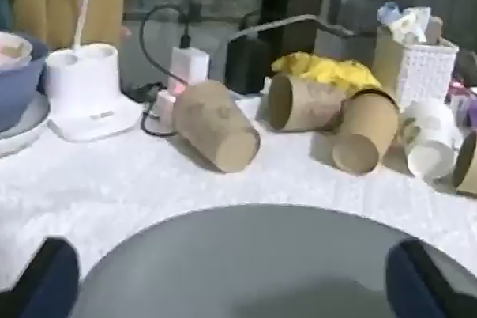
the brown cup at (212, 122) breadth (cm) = 6.0
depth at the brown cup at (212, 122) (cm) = 47.9
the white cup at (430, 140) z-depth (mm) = 495
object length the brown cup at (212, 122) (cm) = 10.2
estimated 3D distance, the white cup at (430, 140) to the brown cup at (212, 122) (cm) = 23.8
